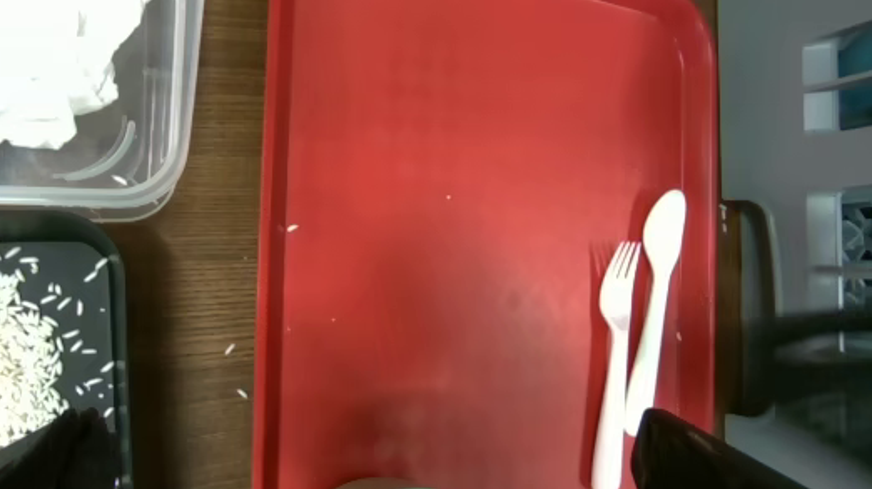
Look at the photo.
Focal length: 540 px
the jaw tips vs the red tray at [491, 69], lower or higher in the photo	lower
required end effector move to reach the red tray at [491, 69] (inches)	2.7 to the right, 1.0 up, 10.2 forward
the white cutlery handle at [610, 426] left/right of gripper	right
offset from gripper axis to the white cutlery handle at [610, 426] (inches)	5.7 to the right, 6.8 down
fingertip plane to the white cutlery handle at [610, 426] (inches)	7.0
